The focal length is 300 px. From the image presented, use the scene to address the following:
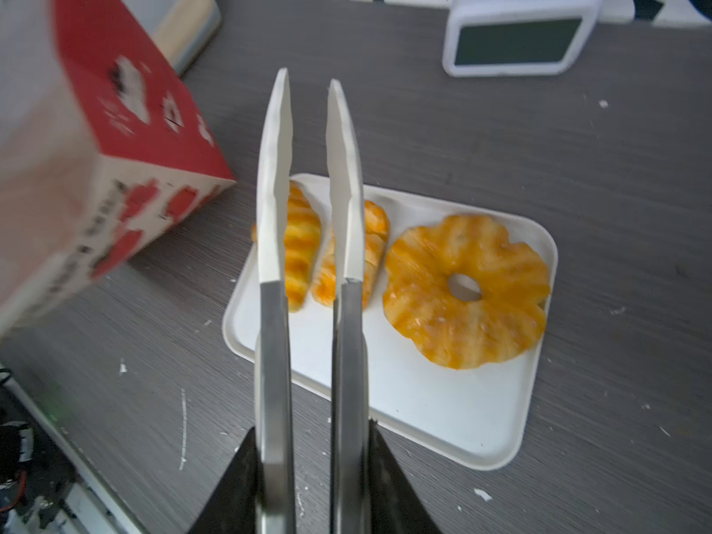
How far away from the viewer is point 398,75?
41.6 cm

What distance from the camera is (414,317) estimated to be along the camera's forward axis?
0.918 ft

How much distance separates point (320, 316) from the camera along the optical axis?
328mm

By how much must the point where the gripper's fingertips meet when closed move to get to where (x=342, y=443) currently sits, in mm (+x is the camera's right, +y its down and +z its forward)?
(11, -10, -19)

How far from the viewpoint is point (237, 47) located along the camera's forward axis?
0.486m

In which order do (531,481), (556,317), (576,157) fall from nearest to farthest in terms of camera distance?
(531,481)
(556,317)
(576,157)

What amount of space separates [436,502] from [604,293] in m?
0.230

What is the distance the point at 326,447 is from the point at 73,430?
12.98 inches

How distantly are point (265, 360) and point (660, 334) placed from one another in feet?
1.149

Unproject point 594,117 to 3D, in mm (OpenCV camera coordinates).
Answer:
(247, -148, 357)

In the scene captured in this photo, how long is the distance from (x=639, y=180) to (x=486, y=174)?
0.432 ft

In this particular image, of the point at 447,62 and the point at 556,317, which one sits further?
the point at 447,62

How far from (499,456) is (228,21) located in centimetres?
70.4

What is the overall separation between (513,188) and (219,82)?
0.459 m

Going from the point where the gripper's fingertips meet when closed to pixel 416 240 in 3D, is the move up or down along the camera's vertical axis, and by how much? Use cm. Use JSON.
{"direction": "up", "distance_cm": 7.4}

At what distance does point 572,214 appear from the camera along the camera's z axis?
1.078 ft

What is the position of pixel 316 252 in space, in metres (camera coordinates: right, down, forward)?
(-0.048, -0.015, 0.334)

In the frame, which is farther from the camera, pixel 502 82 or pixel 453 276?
pixel 502 82

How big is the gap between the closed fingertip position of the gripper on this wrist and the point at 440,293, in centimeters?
21.3

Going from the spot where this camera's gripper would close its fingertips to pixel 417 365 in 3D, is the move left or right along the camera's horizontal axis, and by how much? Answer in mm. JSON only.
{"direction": "right", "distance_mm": 72}

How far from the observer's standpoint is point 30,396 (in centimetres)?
35.0

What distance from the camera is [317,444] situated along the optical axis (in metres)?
0.292

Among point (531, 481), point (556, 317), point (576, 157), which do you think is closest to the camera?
point (531, 481)

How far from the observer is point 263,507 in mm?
58

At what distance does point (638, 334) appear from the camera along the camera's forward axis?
291 mm

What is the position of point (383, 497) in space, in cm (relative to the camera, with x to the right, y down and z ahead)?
(0.5, 4.6, 6.5)

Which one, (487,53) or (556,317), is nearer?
(556,317)
